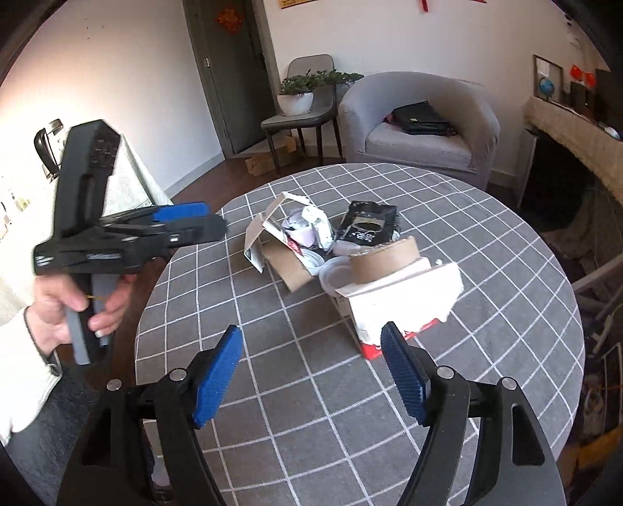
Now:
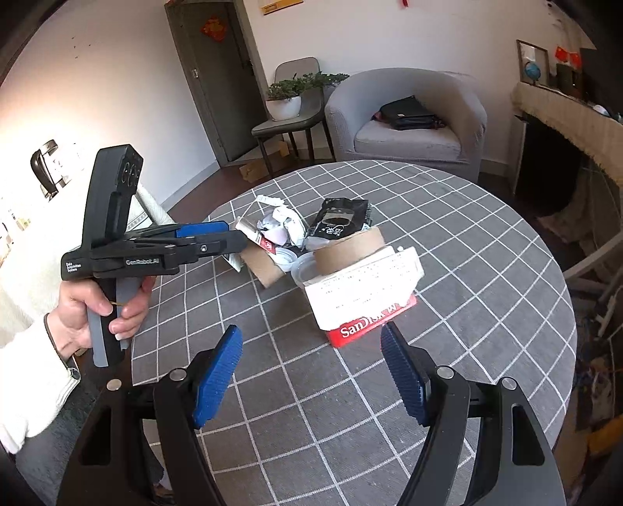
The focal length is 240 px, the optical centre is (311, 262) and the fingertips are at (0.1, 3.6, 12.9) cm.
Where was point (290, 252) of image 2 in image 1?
[316, 255]
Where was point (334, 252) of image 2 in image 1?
[374, 261]
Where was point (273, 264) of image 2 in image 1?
[302, 266]
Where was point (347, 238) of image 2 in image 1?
[387, 247]
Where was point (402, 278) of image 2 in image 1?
[444, 293]
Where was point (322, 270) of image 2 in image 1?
[359, 278]
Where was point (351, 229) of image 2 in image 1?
[383, 236]
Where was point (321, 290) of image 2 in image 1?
[366, 302]
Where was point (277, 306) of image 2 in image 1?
[303, 312]
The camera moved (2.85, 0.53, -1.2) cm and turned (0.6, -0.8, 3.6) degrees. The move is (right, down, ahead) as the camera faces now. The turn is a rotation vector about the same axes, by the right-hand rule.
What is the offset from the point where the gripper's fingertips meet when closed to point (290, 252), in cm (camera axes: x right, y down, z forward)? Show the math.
Match in image 1: (316, 255)
Lens distortion: small
With the camera's turn undone = (316, 255) rotated by (-0.6, 0.8, -3.6) degrees = (319, 257)
Shift in x = 319 − 290 = 29 px
Pixels from centre = 319 − 311 = 8 px
Depth = (focal length × move right − pixels from centre × move ahead) / shift = (240 × 2.85 − 8 × (-1.2)) / 29 = (684 − (-9.6)) / 29 = 693.6 / 29 = 23.9 cm
Right of the camera = (x − centre x) × depth / focal length = (290 − 311) × 23.9 / 240 = -2.1 cm
Down from the camera = (y − centre y) × depth / focal length = (252 − 262) × 23.9 / 240 = -1.0 cm
Offset = (right, down, depth) − fingertips = (-2.1, -1.0, 23.9) − (0.1, 3.6, 12.9) = (-2.2, -4.6, 11.0) cm
Is that point where the fingertips would close? no
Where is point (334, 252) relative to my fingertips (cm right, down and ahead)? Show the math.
Match in image 1: (374, 261)
Lens distortion: small
With the camera's turn undone = (374, 261) rotated by (-0.6, 0.8, -3.6) degrees = (377, 259)
Shift in x = 377 − 334 = 43 px
Pixels from centre = 377 − 311 = 66 px
Depth = (focal length × move right − pixels from centre × move ahead) / shift = (240 × 2.85 − 66 × (-1.2)) / 43 = (684 − (-79.2)) / 43 = 763.2 / 43 = 17.7 cm
Right of the camera = (x − centre x) × depth / focal length = (334 − 311) × 17.7 / 240 = 1.7 cm
Down from the camera = (y − centre y) × depth / focal length = (252 − 262) × 17.7 / 240 = -0.7 cm
Offset = (right, down, depth) − fingertips = (1.7, -0.7, 17.7) − (0.1, 3.6, 12.9) = (1.6, -4.3, 4.8) cm
Is that point where the fingertips would close? no
